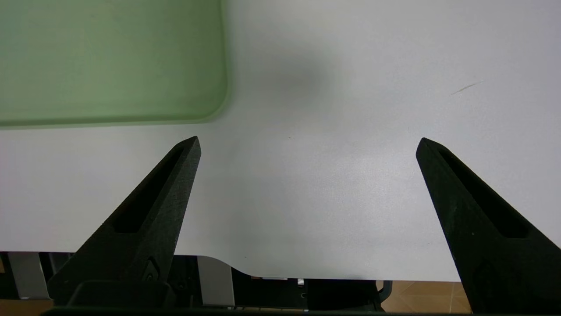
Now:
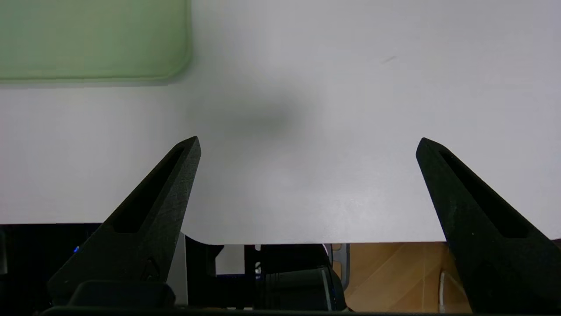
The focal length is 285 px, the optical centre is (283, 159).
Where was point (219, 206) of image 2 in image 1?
[265, 242]
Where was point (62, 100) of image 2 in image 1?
[103, 138]
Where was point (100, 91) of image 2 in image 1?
[139, 129]
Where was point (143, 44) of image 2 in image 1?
[178, 77]
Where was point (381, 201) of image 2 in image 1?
[437, 241]
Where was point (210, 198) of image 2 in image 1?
[256, 235]
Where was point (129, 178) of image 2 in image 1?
hidden
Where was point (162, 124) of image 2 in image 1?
[204, 162]
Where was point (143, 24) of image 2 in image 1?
[177, 55]
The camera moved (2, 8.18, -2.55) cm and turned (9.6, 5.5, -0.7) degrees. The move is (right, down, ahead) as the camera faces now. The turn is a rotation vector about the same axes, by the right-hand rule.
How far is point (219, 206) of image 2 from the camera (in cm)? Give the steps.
Same point in image 1: (265, 242)
Lens distortion: small
Corrected for the turn = (265, 242) rotated by (-9.6, -5.5, 0.7) degrees = (234, 298)
Shift in y = 298 − 206 = 92 px
Pixels from centre = 298 − 159 = 139 px
Depth = (focal length × move down − pixels from centre × move ahead) / shift = (285 × 8.18 − 139 × (-2.55)) / 92 = (2331.3 − (-354.45)) / 92 = 2685.75 / 92 = 29.2 cm
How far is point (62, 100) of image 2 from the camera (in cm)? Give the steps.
Same point in image 1: (103, 138)
Lens distortion: small
Corrected for the turn = (103, 138) rotated by (-9.6, -5.5, 0.7) degrees = (62, 184)
Shift in y = 184 − 100 = 84 px
Pixels from centre = 184 − 159 = 25 px
Depth = (focal length × move down − pixels from centre × move ahead) / shift = (285 × 8.18 − 25 × (-2.55)) / 84 = (2331.3 − (-63.75)) / 84 = 2395.05 / 84 = 28.5 cm
